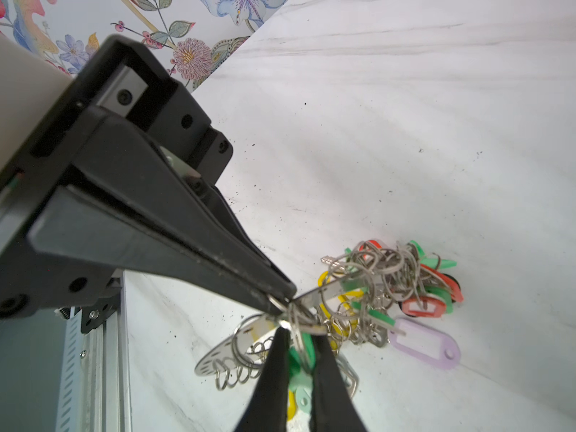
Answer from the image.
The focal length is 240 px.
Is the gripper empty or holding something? holding something
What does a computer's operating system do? It manages the computer's hardware and lets other programs run.
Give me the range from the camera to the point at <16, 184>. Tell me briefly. Roughly 8.1 centimetres from the viewpoint.
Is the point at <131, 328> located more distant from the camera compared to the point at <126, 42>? Yes
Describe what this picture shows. A black gripper is holding part of a tangle of metal rings and colourful plastic tags above a pale, marble-patterned surface.
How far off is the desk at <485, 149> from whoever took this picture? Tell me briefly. Roughly 21.6 centimetres.
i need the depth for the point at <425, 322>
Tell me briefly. The camera is 19.1 centimetres from the point at <425, 322>.
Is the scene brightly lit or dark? brightly lit
